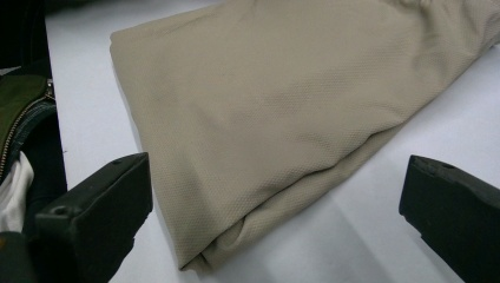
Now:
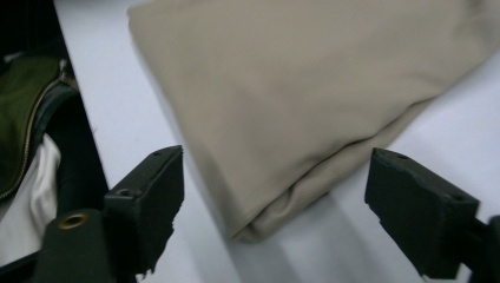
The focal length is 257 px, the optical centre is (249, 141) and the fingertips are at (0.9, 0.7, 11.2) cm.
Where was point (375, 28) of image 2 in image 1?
[340, 59]
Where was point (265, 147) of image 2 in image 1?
[222, 176]
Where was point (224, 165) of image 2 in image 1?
[179, 194]
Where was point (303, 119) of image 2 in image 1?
[264, 148]
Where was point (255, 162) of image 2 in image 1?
[211, 191]
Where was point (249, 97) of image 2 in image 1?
[213, 125]
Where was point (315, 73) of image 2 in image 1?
[280, 102]
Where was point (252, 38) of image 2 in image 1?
[223, 66]
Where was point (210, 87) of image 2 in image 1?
[177, 114]
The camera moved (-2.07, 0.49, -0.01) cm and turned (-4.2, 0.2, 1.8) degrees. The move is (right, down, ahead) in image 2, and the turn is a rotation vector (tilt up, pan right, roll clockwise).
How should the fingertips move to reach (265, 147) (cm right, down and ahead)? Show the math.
Same point in image 1: (222, 176)
Lens distortion: small
Corrected for the turn = (222, 176) rotated by (4.2, -0.2, -1.8) degrees = (222, 158)
Disparity in x = 222 - 265 = -43 px
Pixels from centre = 222 - 249 = -27 px
Depth = (focal length * move right - pixels from centre * move ahead) / disparity = (257 * (-2.07) - (-27) * (-0.01)) / (-43) = (-531.99 - 0.27) / (-43) = -532.26 / (-43) = 12.4 cm
Right of the camera = (x - centre x) * depth / focal length = (265 - 249) * 12.4 / 257 = 0.8 cm
Down from the camera = (y - centre y) * depth / focal length = (147 - 141) * 12.4 / 257 = 0.3 cm
Offset = (right, down, depth) - fingertips = (0.8, 0.3, 12.4) - (0.9, 0.7, 11.2) = (-0.1, -0.4, 1.2) cm
Would the fingertips close on that exact spot? maybe
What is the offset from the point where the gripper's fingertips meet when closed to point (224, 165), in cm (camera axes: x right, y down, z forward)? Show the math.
Same point in image 1: (179, 194)
Lens distortion: small
Corrected for the turn = (179, 194) rotated by (4.2, -0.2, -1.8) degrees = (180, 177)
Disparity in x = 180 - 224 = -44 px
Pixels from centre = 180 - 249 = -69 px
Depth = (focal length * move right - pixels from centre * move ahead) / disparity = (257 * (-2.07) - (-69) * (-0.01)) / (-44) = (-531.99 - 0.69) / (-44) = -532.68 / (-44) = 12.1 cm
Right of the camera = (x - centre x) * depth / focal length = (224 - 249) * 12.1 / 257 = -1.2 cm
Down from the camera = (y - centre y) * depth / focal length = (165 - 141) * 12.1 / 257 = 1.1 cm
Offset = (right, down, depth) - fingertips = (-1.2, 1.1, 12.1) - (0.9, 0.7, 11.2) = (-2.1, 0.4, 0.9) cm
Would the fingertips close on that exact spot? maybe
